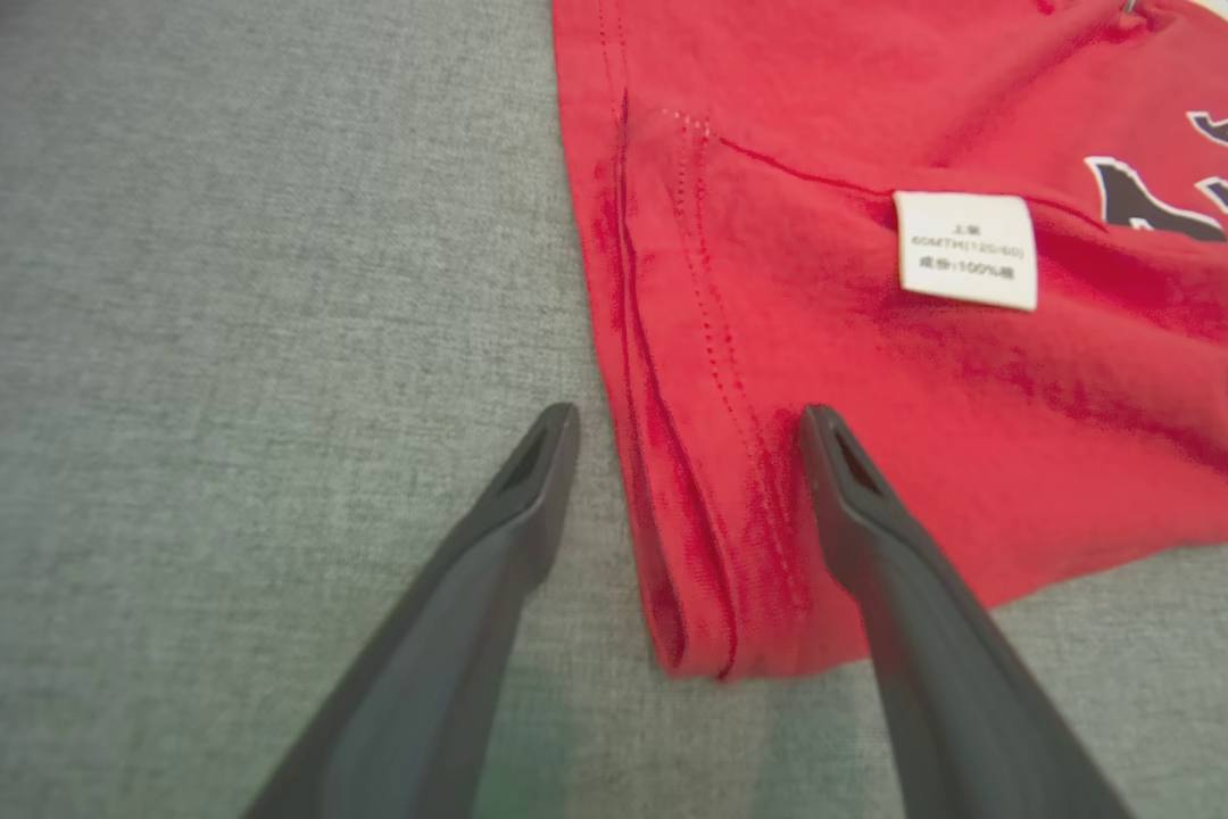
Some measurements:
1. What does the white care label at (969, 246) measure across, in mm? Reply in plain English.
In reality, the white care label at (969, 246) is 27 millimetres wide.
